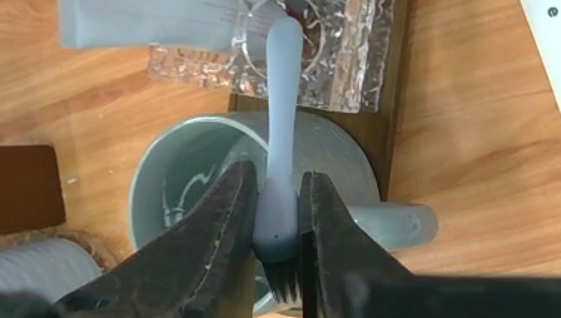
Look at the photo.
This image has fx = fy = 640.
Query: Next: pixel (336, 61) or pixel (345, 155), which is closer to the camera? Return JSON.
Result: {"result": "pixel (336, 61)"}
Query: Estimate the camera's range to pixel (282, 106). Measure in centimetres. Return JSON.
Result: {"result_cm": 14.8}
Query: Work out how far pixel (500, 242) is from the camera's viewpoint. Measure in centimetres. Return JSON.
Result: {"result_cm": 33.3}
